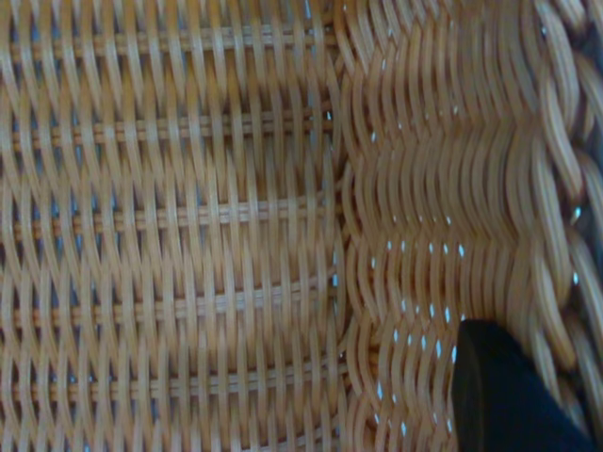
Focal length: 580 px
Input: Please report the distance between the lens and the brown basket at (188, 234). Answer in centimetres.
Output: About 17.7 cm from the camera.
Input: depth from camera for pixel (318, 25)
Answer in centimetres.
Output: Roughly 17.5 cm.
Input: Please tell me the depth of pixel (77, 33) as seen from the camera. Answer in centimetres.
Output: Roughly 17.0 cm.
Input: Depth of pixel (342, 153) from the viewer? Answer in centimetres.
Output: Around 17.7 cm.
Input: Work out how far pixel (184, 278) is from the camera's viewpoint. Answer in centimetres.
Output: 17.7 cm.
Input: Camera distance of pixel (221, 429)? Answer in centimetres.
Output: Roughly 18.2 cm from the viewpoint.
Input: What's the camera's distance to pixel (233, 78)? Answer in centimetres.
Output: 17.4 cm, roughly.
